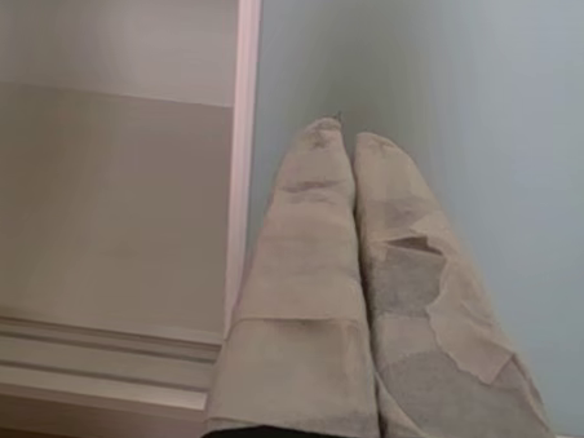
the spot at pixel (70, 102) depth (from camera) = 130.5 centimeters
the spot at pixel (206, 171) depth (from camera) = 119.5 centimeters
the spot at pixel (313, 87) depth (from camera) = 65.9 centimeters
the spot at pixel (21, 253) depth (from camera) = 105.5 centimeters
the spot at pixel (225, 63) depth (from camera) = 124.5 centimeters
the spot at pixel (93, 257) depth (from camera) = 105.5 centimeters
